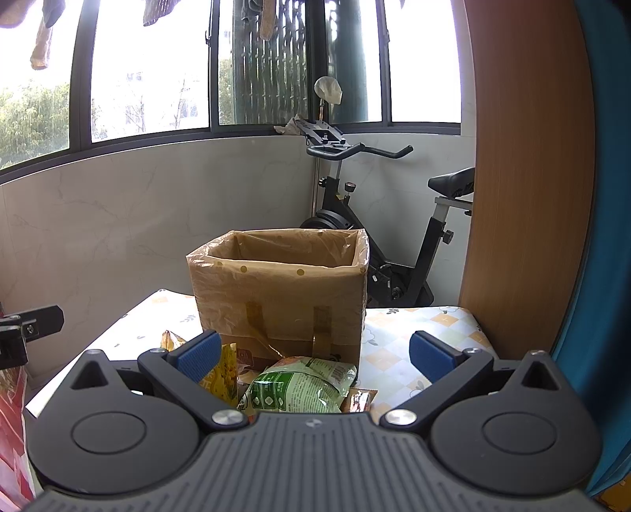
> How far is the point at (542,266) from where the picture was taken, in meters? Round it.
0.53 m.
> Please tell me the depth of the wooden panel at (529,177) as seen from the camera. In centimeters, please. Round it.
About 51 cm.
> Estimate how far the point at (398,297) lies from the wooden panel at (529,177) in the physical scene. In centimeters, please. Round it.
Best guess: 86 cm.
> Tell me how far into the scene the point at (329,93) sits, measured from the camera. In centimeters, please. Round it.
About 162 cm from the camera.
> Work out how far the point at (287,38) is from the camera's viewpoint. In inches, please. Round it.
Around 66 in.
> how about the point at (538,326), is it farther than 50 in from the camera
No
